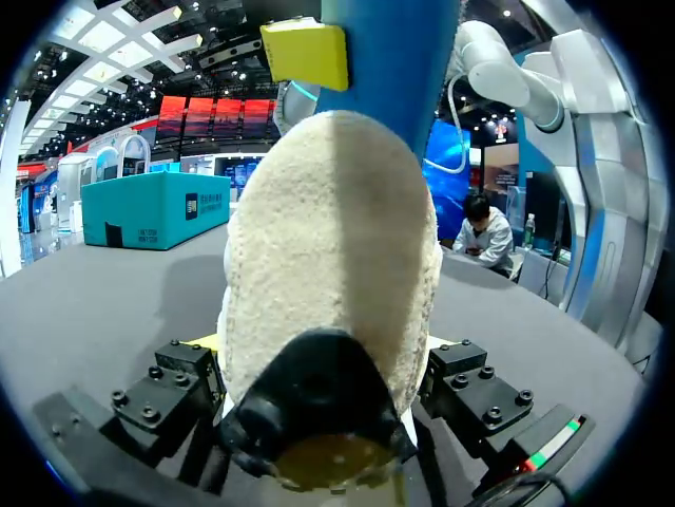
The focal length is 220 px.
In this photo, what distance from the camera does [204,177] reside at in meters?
0.437

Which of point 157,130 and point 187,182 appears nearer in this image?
point 187,182

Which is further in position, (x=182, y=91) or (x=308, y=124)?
(x=182, y=91)

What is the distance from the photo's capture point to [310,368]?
47mm

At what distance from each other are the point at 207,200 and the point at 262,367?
52.8 cm

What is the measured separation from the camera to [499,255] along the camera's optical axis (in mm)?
1241

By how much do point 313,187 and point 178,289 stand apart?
0.741 ft

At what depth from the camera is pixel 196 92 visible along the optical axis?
345.8 cm

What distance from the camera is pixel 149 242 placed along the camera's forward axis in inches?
12.07

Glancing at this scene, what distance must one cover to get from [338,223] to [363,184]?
0.038 feet

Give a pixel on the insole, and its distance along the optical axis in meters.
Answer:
(331, 227), 0.053 meters

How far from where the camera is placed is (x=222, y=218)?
0.586 m

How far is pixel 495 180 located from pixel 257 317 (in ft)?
15.760

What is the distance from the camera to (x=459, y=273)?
0.326 m

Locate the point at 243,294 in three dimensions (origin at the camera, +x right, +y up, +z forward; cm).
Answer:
(-2.2, -1.0, 5.3)

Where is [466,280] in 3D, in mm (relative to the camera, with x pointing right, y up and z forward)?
(205, -41, 292)

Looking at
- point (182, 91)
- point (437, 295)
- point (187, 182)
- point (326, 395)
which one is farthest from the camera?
point (182, 91)

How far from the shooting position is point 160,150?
3675 millimetres
